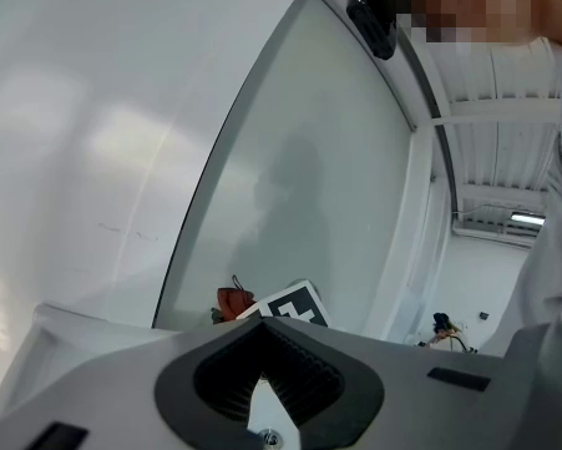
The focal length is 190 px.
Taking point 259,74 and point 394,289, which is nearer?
point 259,74

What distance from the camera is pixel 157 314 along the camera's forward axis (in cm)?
45.5

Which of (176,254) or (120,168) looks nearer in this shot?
(120,168)

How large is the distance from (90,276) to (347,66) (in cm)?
141.5

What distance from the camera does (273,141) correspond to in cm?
63.9

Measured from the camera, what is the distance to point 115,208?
0.867ft

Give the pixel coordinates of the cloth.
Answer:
(232, 302)

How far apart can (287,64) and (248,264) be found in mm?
809

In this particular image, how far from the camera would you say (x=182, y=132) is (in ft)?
1.062

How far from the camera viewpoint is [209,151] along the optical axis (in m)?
0.362

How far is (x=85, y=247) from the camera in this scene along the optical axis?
0.233m

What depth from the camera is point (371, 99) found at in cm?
108.1

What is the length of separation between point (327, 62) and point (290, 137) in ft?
1.763

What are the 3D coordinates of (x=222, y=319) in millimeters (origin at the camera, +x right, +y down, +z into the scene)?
(-113, 189, 335)

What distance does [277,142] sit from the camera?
2.129 ft

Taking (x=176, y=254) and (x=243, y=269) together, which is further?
(x=243, y=269)

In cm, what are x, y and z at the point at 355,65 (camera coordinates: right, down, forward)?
(48.8, -99.1, 94.8)

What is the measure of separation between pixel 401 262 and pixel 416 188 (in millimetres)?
676
